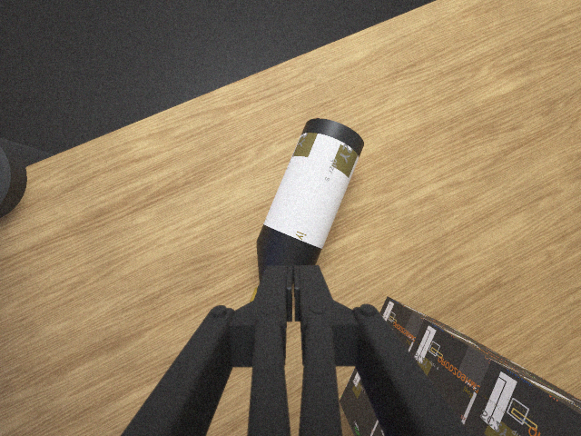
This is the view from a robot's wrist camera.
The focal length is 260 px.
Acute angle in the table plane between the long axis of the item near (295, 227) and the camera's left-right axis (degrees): 67
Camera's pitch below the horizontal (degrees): 83
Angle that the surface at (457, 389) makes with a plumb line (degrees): 0
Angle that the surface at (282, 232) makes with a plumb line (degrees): 64
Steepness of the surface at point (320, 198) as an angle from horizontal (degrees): 10
